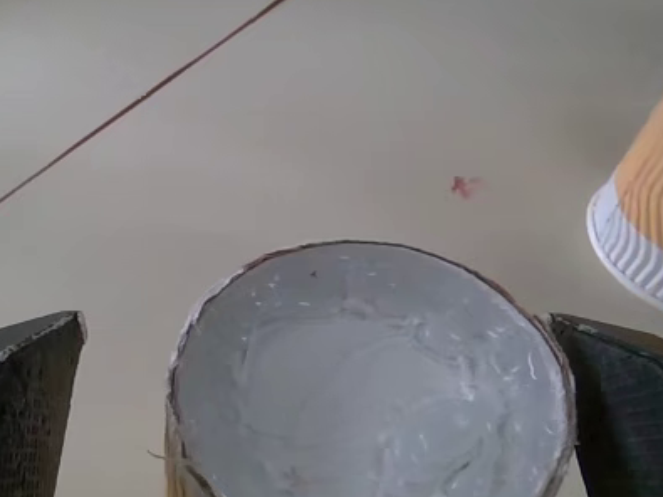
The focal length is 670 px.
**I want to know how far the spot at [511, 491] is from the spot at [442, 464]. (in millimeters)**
Around 8 millimetres, point to point.

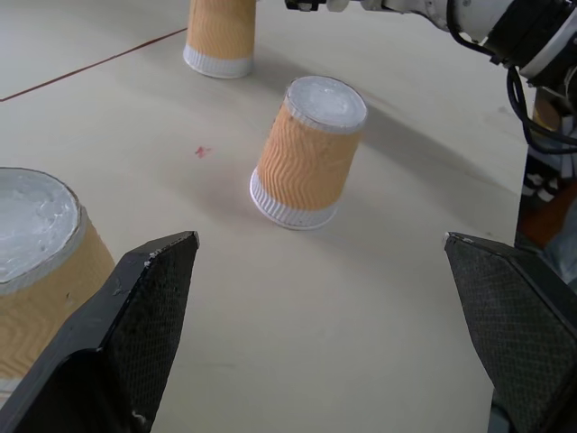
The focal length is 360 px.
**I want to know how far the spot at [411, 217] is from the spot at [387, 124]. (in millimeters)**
Around 126 millimetres, point to point.

